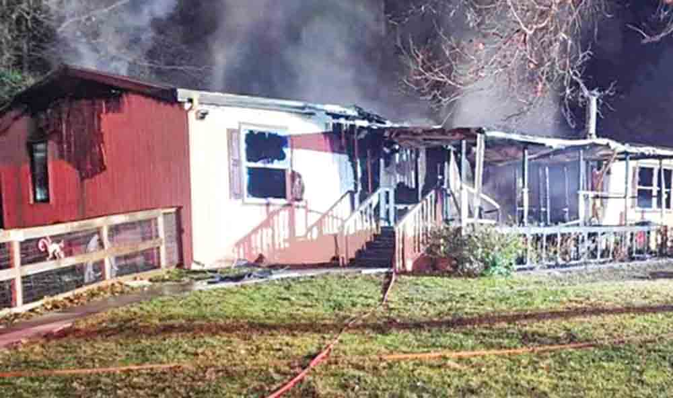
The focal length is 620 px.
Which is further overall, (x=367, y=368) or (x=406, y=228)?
(x=406, y=228)

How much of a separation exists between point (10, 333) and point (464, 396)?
447 centimetres

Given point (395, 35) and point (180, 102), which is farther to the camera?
point (395, 35)

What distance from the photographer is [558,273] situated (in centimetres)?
1121

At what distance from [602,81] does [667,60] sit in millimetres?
2841

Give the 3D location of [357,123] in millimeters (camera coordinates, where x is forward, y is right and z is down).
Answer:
(12477, 429, -1531)

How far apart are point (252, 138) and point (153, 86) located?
195 cm

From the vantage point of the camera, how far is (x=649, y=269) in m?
12.0

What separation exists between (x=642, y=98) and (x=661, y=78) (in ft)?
3.69

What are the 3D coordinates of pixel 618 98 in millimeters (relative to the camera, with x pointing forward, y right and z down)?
(28344, 12969, -4622)

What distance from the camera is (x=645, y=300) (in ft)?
24.1

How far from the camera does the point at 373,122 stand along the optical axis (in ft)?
43.6

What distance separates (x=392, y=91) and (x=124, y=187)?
20.4m

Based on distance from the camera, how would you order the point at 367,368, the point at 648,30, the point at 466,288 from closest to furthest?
the point at 367,368, the point at 466,288, the point at 648,30

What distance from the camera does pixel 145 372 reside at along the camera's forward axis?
4555mm

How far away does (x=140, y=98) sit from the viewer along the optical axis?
10.8 metres

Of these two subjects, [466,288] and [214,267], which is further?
[214,267]

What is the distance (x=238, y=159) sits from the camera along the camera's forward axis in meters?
10.9

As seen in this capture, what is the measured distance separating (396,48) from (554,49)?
2349cm

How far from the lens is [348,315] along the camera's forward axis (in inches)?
256

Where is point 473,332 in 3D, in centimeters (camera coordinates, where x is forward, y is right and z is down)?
(571, 127, 124)

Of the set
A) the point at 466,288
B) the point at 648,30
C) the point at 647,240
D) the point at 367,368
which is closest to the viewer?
the point at 367,368

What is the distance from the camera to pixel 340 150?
12.8 meters
